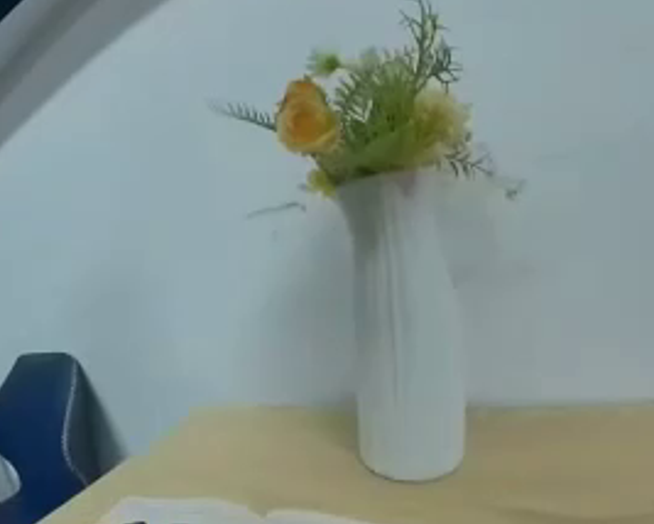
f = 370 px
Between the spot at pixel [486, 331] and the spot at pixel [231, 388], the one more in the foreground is the spot at pixel [486, 331].
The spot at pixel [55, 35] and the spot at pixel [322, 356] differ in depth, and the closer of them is the spot at pixel [322, 356].
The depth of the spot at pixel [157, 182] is 0.545 meters.
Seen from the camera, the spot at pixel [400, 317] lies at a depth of 0.306 meters.
